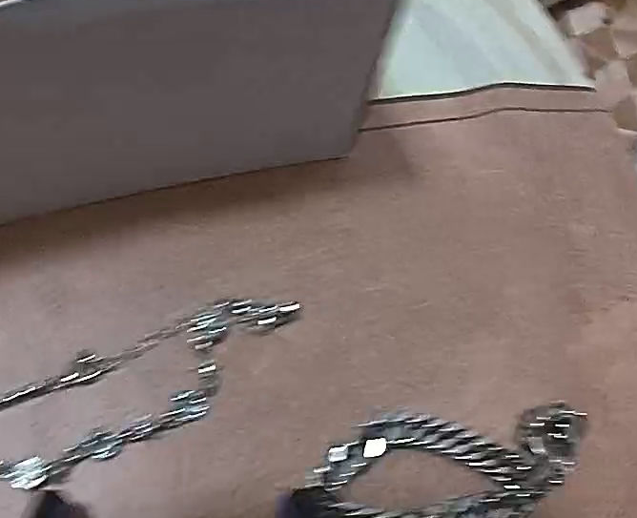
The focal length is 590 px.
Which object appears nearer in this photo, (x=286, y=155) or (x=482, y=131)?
(x=286, y=155)

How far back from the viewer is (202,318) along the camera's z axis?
141 millimetres

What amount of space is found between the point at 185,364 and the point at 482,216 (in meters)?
0.100

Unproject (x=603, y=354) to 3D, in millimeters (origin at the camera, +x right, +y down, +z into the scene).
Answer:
(89, 25, 164)

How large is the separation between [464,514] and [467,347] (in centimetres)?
4.4

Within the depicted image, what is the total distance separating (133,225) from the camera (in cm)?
15.0

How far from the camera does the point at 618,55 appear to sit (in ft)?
1.958

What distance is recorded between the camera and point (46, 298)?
135 mm

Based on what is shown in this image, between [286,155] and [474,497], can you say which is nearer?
[474,497]

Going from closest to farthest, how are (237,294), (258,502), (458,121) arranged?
(258,502) → (237,294) → (458,121)

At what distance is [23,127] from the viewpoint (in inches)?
4.53

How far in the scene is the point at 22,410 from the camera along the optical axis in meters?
0.120

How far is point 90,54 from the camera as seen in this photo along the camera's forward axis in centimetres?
10.6

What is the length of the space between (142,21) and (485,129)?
12.9 cm

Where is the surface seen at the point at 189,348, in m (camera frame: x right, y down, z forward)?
(-0.031, 0.021, 0.137)

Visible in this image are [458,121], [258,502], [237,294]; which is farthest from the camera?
[458,121]

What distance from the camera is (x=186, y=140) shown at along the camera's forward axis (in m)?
0.143

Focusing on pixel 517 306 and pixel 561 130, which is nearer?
pixel 517 306

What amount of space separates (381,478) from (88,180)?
0.341ft

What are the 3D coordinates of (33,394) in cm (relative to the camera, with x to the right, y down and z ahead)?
(-6.6, 3.1, 12.3)

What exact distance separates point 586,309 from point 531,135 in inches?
2.59

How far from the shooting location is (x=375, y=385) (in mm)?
143

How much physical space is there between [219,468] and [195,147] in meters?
0.080
